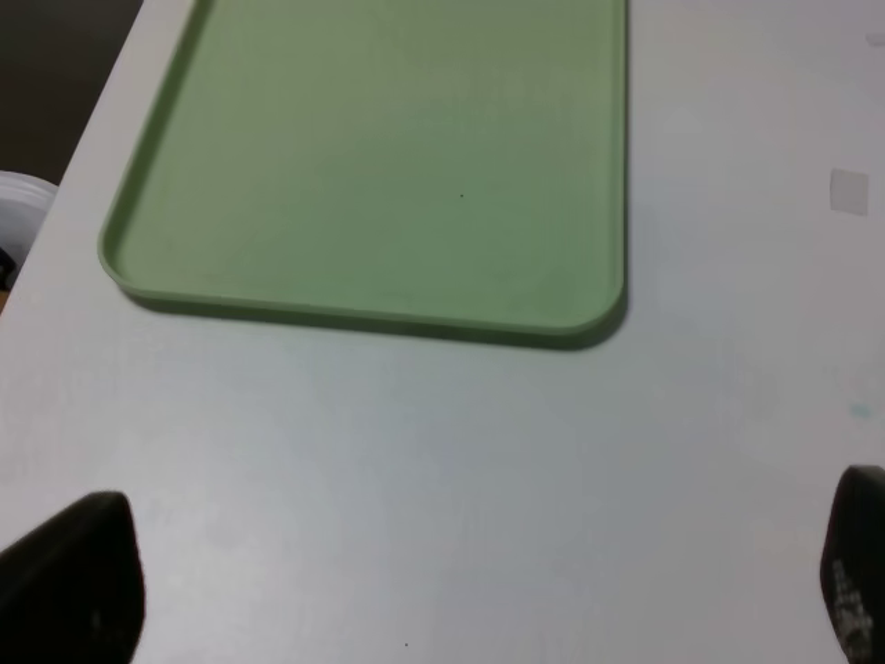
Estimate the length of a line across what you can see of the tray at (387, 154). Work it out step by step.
True size: about 26.9 cm
Edge pixels: (129, 171), (627, 174)
Apparent size = sqrt((627 - 129)^2 + (174 - 171)^2) = 498 px
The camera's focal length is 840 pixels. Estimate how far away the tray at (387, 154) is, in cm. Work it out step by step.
Distance from the camera = focal length * true size / apparent size = 840 * 26.9 / 498 = 45.4 cm
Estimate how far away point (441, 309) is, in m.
0.42
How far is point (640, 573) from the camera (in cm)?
35.1
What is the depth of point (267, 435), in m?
0.38
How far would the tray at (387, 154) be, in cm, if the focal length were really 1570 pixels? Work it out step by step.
Distance from the camera = focal length * true size / apparent size = 1570 * 26.9 / 498 = 84.8 cm
